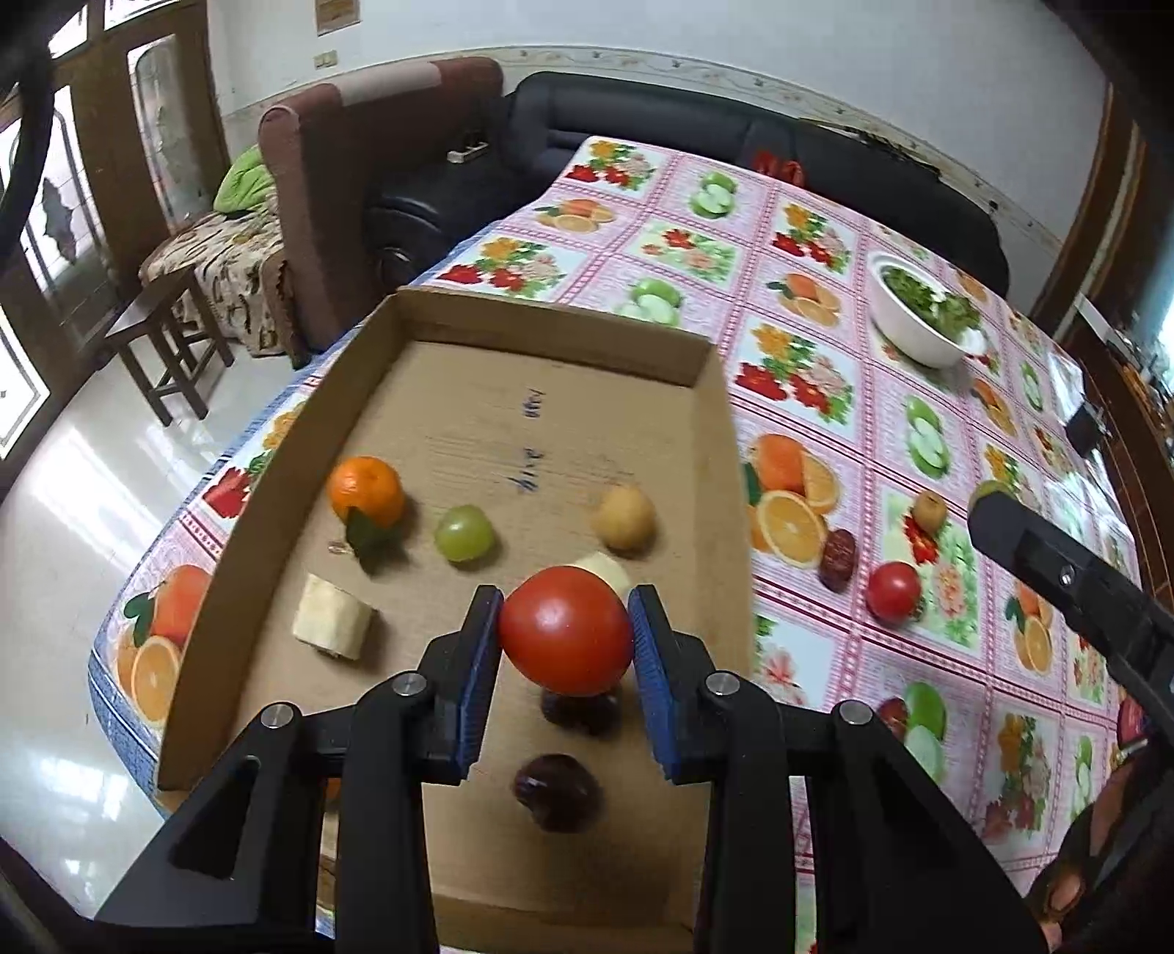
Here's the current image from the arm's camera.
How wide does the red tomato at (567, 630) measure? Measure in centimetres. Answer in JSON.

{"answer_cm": 3.2}

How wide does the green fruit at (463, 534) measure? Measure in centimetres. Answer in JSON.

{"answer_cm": 2.5}

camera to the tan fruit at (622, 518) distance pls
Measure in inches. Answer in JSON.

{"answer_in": 7.6}

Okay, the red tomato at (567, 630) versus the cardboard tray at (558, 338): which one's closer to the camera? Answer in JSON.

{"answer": "red tomato"}

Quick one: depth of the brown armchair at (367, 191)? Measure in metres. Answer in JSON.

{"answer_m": 1.048}

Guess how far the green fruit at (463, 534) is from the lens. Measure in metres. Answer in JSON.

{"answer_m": 0.182}

